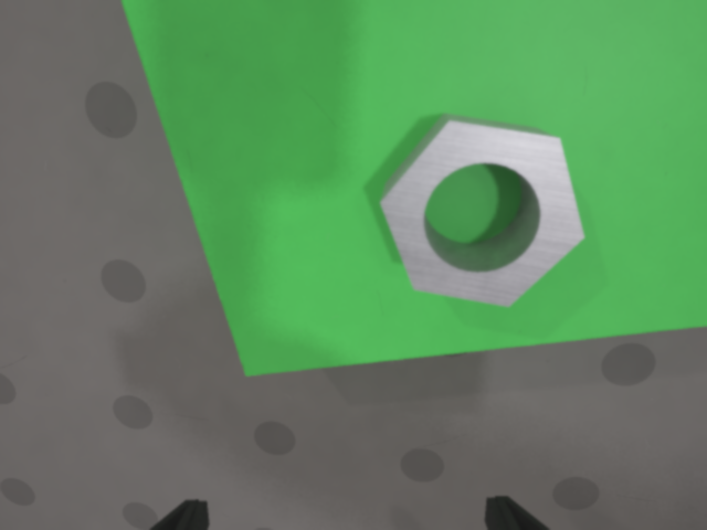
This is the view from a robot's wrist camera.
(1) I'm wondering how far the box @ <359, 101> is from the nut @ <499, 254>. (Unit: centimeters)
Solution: 4.2 cm
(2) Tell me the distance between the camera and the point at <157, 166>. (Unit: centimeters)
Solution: 14.7 cm
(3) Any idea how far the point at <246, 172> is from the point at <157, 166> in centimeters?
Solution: 5.5 cm
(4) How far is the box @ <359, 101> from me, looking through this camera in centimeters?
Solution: 9.8 cm
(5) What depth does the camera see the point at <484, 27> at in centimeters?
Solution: 9.0 cm
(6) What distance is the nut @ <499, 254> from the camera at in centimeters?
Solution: 9.5 cm
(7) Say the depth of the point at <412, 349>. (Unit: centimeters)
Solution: 11.8 cm
